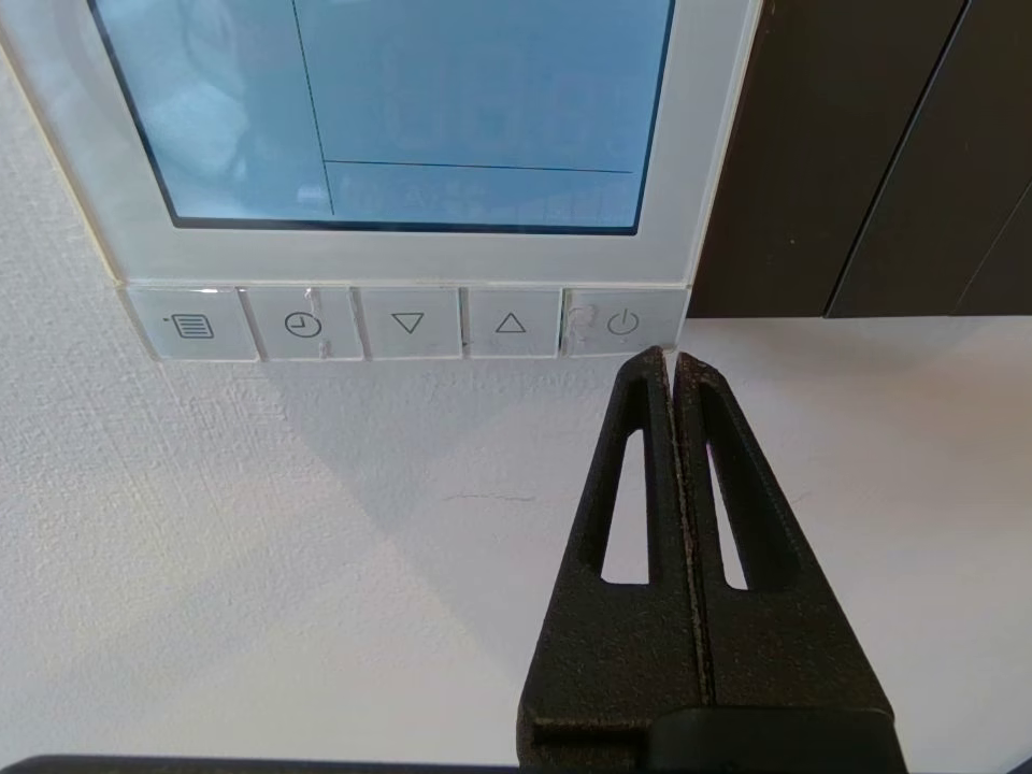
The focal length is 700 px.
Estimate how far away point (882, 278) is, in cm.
12.9
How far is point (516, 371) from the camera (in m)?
0.146
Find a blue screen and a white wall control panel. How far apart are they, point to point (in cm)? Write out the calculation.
Blue screen: pixel (409, 109), depth ~ 8.7 cm
White wall control panel: pixel (396, 264), depth ~ 10.4 cm
Gap across the image ~ 1.8 cm
Depth gap = 10.4 - 8.7 = 1.7 cm
Total distance = sqrt(gap across the image**2 + depth gap**2) = sqrt(1.8**2 + 1.7**2) = 2.5 cm
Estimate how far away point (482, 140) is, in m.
0.092
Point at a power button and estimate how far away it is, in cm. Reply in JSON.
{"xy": [621, 321], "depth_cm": 11.5}
